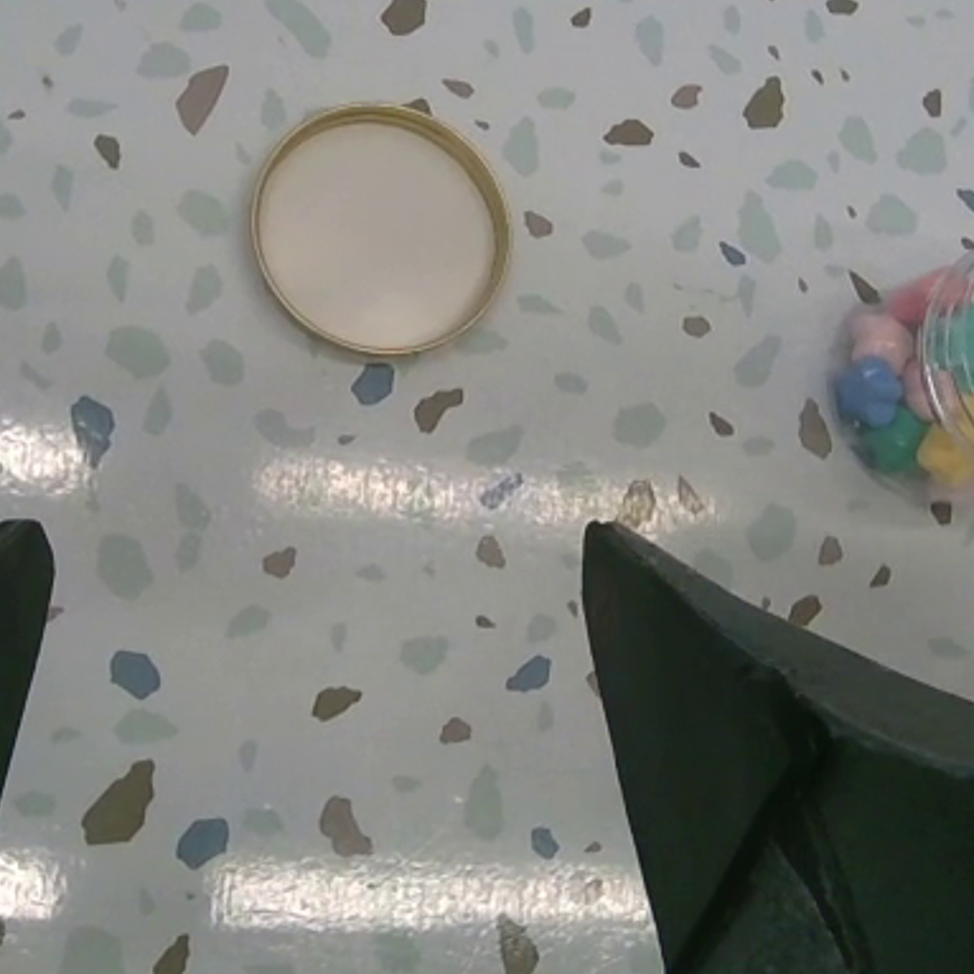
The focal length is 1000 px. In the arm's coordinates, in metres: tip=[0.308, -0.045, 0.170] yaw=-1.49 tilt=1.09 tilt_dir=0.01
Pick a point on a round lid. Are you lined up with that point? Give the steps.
Round lid: at (382, 217)
Going straight down, the gripper lands at: (253, 586)
Offset right in the image ≈ 0.039 m
Offset up in the image ≈ 0.120 m
Image right, in the arm's axes = (cos(yaw), sin(yaw)) = (cos(-1.49), sin(-1.49)) = (0.081, -0.997)
Image up, in the arm's axes = (-sin(yaw), cos(yaw)) = (0.997, 0.081)
Move = offset right × image right + offset up × image up = 0.039 × (0.081, -0.997) + 0.120 × (0.997, 0.081) = (0.123, -0.029) m
New position = tip + move = (0.308, -0.045) + (0.123, -0.029) = (0.431, -0.074) m
Length of the move = √(0.123² + (-0.029)²) = 0.126 m
Lined up (within 0.02 m)? 0.126 ≥ 0.02, so no
